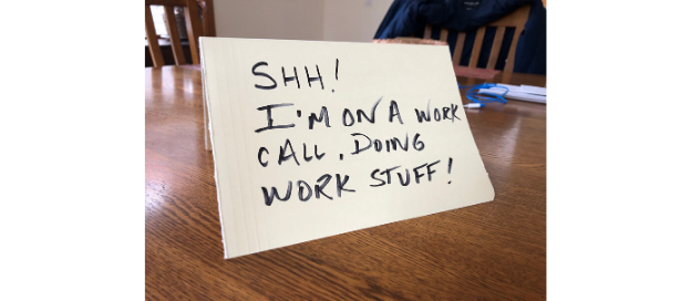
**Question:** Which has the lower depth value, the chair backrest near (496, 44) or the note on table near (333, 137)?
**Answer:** The note on table.

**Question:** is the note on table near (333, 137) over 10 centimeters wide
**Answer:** Yes.

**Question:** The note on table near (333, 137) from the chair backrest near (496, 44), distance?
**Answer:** About 128.0 centimeters.

